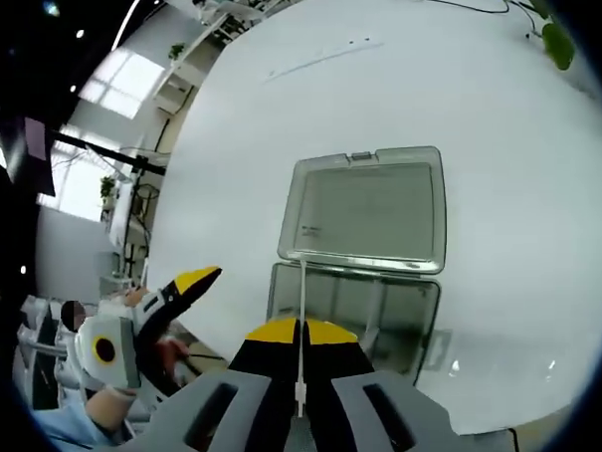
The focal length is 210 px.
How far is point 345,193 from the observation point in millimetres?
209

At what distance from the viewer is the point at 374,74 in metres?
0.241

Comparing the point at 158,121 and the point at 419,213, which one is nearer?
the point at 419,213

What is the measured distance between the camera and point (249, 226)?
31.3 centimetres

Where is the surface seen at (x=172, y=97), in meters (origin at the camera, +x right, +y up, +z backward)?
(-2.636, 2.647, -3.132)

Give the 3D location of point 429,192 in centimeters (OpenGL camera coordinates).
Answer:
(11.4, 3.0, -16.1)

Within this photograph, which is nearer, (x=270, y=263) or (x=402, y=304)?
(x=402, y=304)

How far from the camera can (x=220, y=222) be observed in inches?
14.16

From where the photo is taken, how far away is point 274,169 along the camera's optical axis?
308 mm

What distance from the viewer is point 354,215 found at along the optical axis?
19.8cm

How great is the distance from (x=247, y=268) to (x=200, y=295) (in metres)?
0.121

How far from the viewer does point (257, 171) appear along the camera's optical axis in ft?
1.081

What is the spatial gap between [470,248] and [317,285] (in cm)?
16.7

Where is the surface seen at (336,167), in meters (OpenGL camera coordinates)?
(0.039, 0.063, -0.219)

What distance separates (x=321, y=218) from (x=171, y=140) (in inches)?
156.05

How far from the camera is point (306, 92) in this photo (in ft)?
1.013

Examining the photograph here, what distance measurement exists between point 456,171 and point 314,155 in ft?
0.583

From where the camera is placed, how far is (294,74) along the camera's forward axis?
0.342 m

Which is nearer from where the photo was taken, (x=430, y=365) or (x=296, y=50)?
(x=430, y=365)

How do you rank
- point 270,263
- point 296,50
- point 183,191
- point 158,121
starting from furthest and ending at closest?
1. point 158,121
2. point 183,191
3. point 296,50
4. point 270,263

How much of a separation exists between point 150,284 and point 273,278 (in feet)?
1.950

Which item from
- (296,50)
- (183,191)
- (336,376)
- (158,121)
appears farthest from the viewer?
(158,121)

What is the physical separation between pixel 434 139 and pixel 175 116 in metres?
4.781
